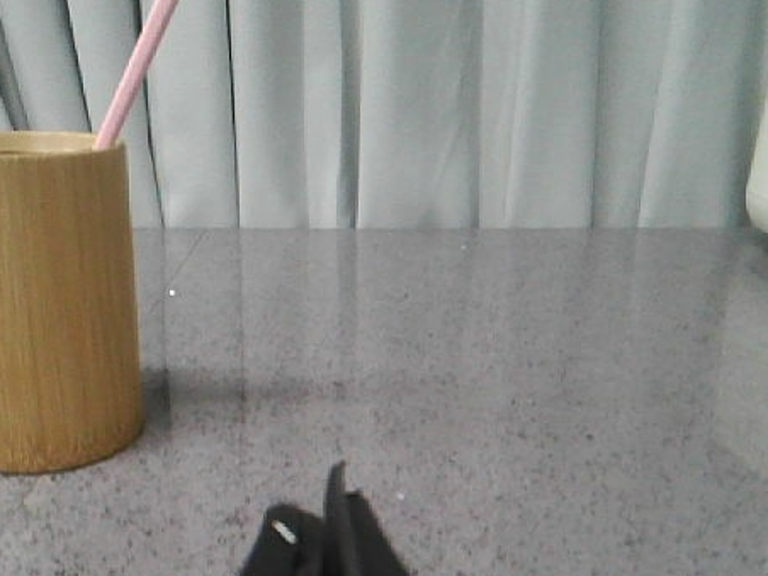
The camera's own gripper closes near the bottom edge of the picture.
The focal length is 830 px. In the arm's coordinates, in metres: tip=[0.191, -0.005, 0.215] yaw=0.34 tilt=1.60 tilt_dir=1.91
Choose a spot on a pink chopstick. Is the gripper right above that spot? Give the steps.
Pink chopstick: pixel (148, 48)
Spot straight below the gripper: below the image
Gap right in the image ≈ -0.063 m
Gap up in the image ≈ 0.246 m
Image right, in the arm's axes = (cos(yaw), sin(yaw)) = (cos(0.34), sin(0.34)) = (0.943, 0.333)
Image up, in the arm's axes = (-sin(yaw), cos(yaw)) = (-0.333, 0.943)
Move = gap right * image right + gap up * image up = -0.063 * (0.943, 0.333) + 0.246 * (-0.333, 0.943) = (-0.141, 0.211) m
Target = tip + move = (0.191, -0.005) + (-0.141, 0.211) = (0.050, 0.206) m
Length of the move = sqrt((-0.141)^2 + 0.211^2) = 0.254 m
Lined up (within 0.02 m)? 0.254 >= 0.02, so no
